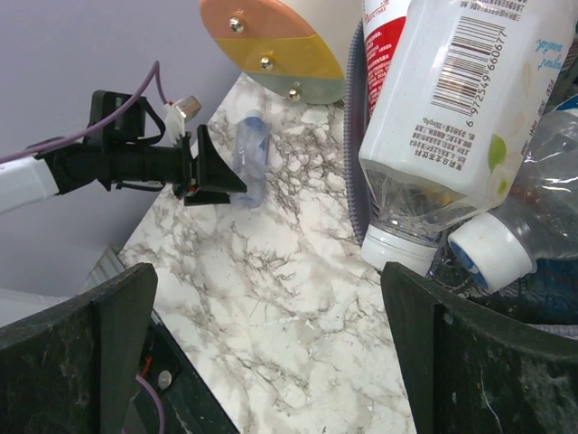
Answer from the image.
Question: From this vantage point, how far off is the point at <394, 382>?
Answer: 0.448 m

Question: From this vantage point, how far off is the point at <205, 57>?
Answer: 0.834 m

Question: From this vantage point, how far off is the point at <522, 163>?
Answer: 0.154 m

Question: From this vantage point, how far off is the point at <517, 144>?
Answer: 0.144 m

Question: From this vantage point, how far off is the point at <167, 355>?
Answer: 0.649 m

